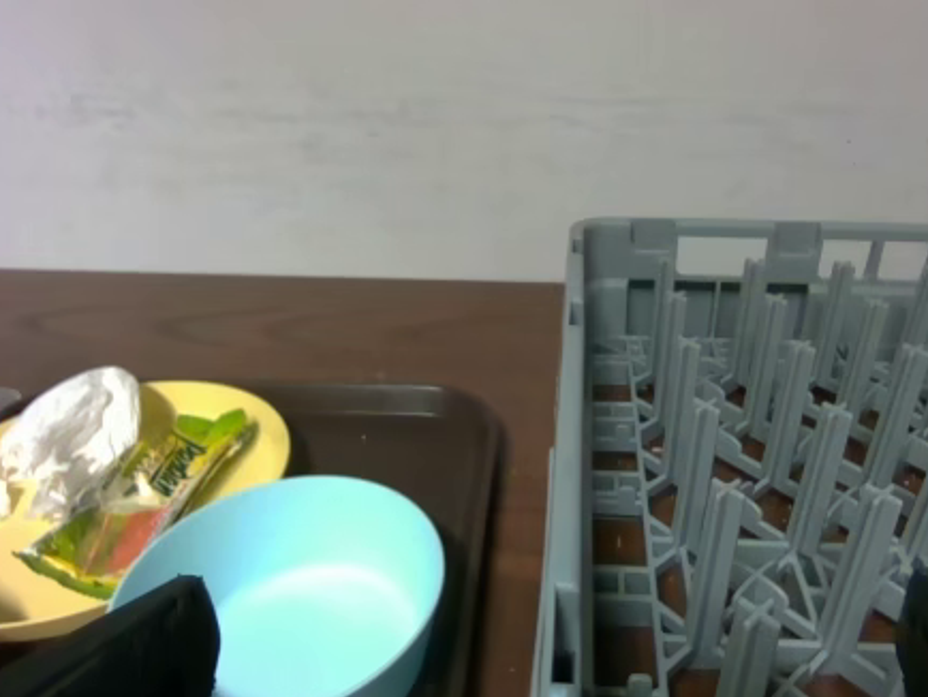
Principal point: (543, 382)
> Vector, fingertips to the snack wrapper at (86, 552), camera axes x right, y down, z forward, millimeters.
(-203, 41, 212)
